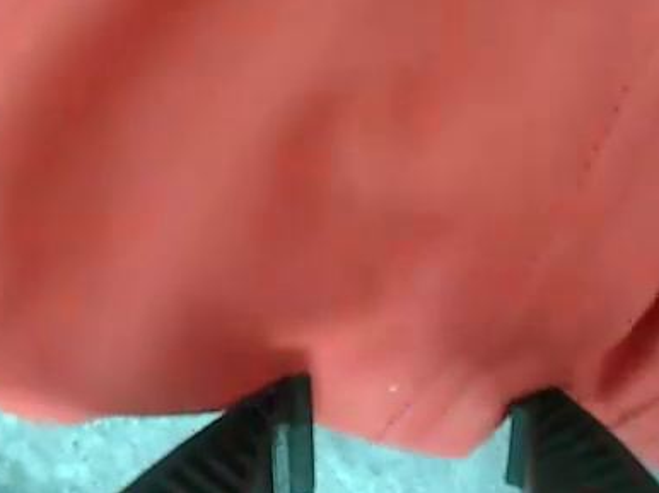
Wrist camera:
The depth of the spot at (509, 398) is 12.1 cm.
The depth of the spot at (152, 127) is 11.3 cm.
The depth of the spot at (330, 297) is 12.1 cm.
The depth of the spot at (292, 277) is 11.9 cm.
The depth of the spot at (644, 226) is 11.3 cm.
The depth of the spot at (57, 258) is 11.8 cm.
